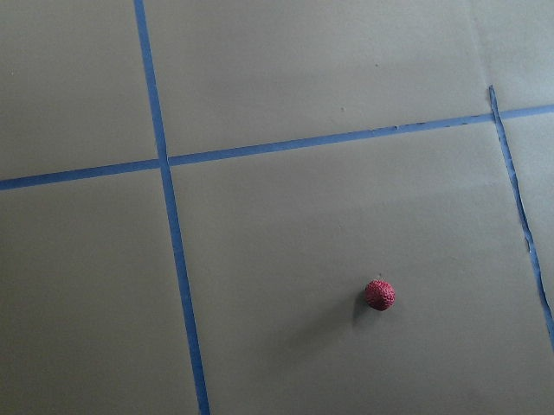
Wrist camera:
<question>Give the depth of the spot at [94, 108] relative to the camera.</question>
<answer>41.3 centimetres</answer>
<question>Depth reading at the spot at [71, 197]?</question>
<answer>39.7 centimetres</answer>
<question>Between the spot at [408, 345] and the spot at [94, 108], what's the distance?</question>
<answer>41.2 centimetres</answer>
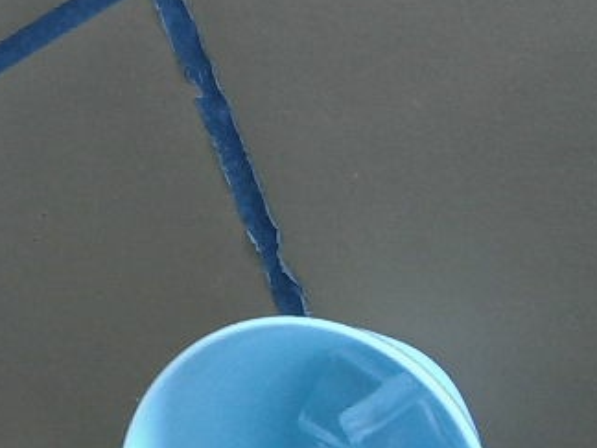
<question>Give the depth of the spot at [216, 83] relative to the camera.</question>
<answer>26.4 centimetres</answer>
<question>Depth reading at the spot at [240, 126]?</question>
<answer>26.1 centimetres</answer>
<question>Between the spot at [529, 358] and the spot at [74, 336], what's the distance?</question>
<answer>14.0 centimetres</answer>
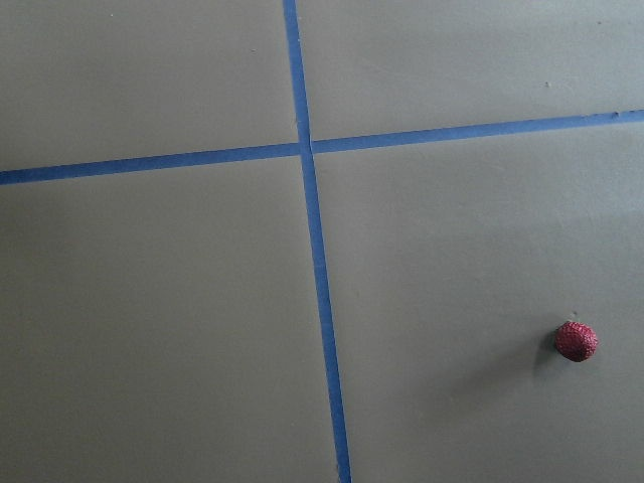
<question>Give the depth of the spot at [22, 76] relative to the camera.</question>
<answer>34.3 centimetres</answer>
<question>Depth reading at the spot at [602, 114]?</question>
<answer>39.0 centimetres</answer>
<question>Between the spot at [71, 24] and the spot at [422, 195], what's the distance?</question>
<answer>29.6 centimetres</answer>
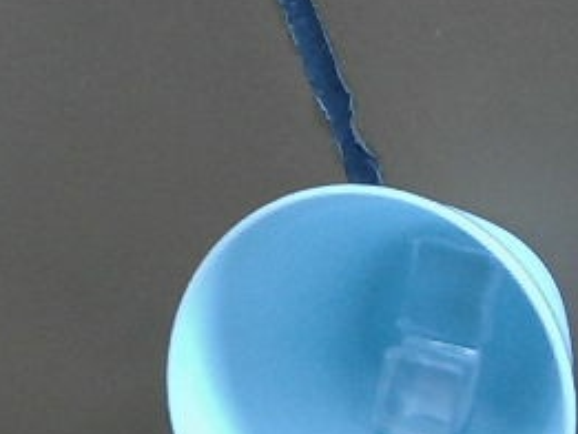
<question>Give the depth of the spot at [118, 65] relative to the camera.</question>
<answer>29.6 centimetres</answer>
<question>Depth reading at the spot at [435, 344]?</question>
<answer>25.9 centimetres</answer>
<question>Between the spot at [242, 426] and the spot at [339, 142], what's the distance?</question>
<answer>8.8 centimetres</answer>
